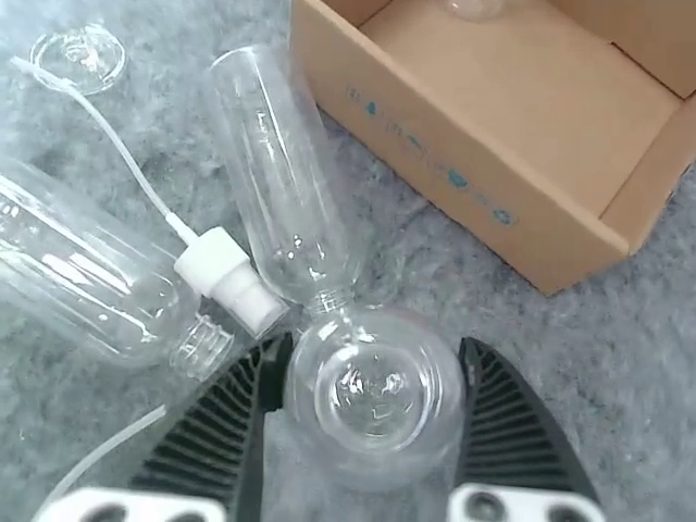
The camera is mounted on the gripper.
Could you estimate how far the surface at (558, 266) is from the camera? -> 19.4 centimeters
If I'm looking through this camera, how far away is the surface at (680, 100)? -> 26.9 centimeters
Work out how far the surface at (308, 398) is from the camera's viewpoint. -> 12.1 centimeters
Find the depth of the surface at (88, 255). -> 19.3 centimeters
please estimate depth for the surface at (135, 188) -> 20.8 centimeters
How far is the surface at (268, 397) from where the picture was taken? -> 11.4 centimeters
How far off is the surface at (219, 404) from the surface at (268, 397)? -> 1.5 centimeters
